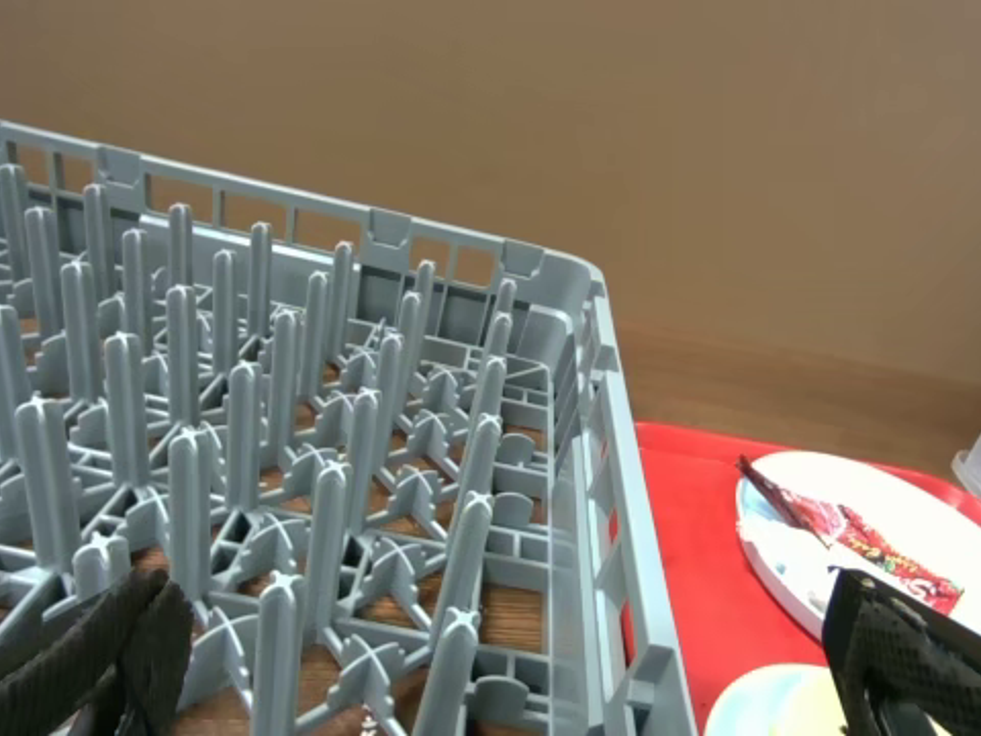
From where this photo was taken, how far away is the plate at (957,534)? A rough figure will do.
Somewhere near 416 mm.
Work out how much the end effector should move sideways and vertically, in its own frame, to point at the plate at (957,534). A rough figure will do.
It's 285 mm right and 205 mm down.
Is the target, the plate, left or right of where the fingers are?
That's right.
